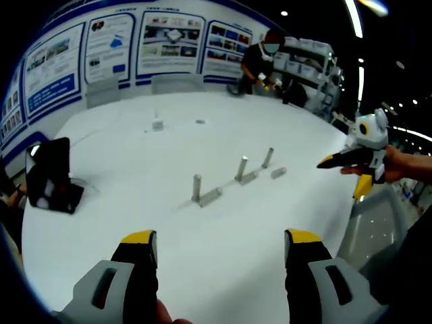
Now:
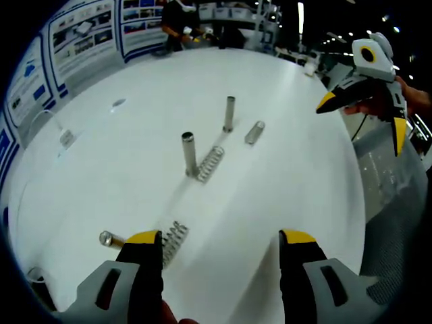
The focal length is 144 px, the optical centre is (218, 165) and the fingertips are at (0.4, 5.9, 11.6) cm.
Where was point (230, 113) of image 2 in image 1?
[268, 158]
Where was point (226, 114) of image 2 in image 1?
[266, 158]
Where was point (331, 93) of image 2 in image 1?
[331, 156]
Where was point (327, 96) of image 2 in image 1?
[327, 157]
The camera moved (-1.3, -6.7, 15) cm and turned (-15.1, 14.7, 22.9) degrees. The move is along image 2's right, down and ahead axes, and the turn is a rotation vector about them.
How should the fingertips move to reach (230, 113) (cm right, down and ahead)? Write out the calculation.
In image 1: (268, 158)
Lens distortion: too large to triangulate
Depth by eye ~ 19.4 cm
Right of the camera ~ 1.7 cm
Down from the camera ~ -7.4 cm
Offset = (right, down, depth) - fingertips = (1.7, -7.4, 19.4) - (0.4, 5.9, 11.6) = (1.3, -13.3, 7.8) cm
Between the fingers? no
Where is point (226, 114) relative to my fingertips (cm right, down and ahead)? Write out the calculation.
In image 1: (266, 158)
Lens distortion: too large to triangulate
Depth by eye ~ 19.8 cm
Right of the camera ~ 1.2 cm
Down from the camera ~ -7.4 cm
Offset = (right, down, depth) - fingertips = (1.2, -7.4, 19.8) - (0.4, 5.9, 11.6) = (0.8, -13.3, 8.2) cm
Between the fingers? no
